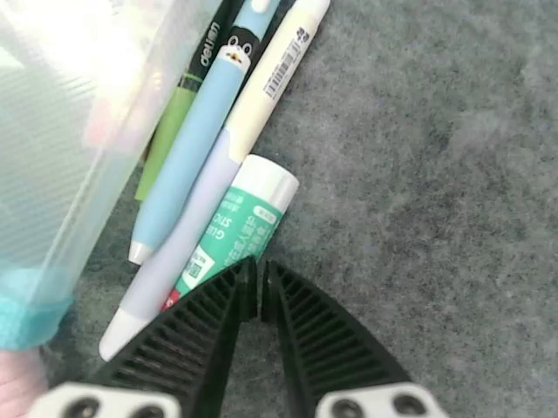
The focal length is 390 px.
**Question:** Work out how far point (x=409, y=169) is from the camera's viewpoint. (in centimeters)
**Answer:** 14.7

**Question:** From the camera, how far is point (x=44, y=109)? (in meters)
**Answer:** 0.128

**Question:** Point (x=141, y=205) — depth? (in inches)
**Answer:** 5.0

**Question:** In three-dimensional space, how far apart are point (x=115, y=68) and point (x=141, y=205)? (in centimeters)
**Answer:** 4.7

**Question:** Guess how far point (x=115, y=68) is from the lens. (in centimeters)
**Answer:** 13.0

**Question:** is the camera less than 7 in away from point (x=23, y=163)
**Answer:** Yes

